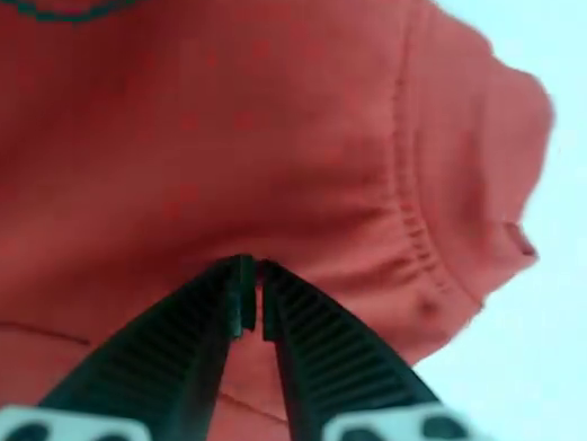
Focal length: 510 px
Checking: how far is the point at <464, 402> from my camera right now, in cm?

16.6

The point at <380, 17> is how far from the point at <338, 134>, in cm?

3.1

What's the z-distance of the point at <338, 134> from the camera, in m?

0.131

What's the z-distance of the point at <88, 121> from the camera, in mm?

126

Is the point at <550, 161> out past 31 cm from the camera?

No

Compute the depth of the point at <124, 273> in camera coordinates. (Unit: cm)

13.6

